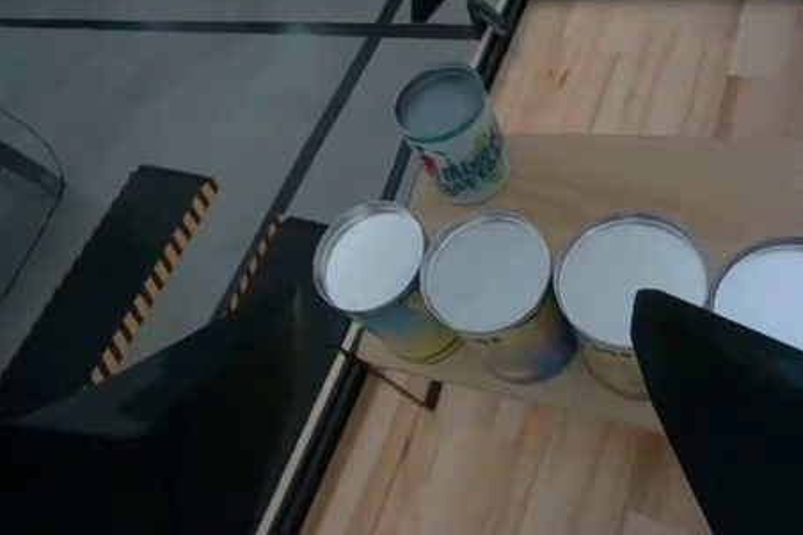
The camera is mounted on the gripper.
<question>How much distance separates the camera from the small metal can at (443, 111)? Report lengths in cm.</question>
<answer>I'd estimate 36.9 cm.</answer>
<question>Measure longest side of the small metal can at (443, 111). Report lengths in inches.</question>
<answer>4.1 in.</answer>
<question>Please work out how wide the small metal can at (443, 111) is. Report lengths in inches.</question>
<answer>Looks like 2.1 in.</answer>
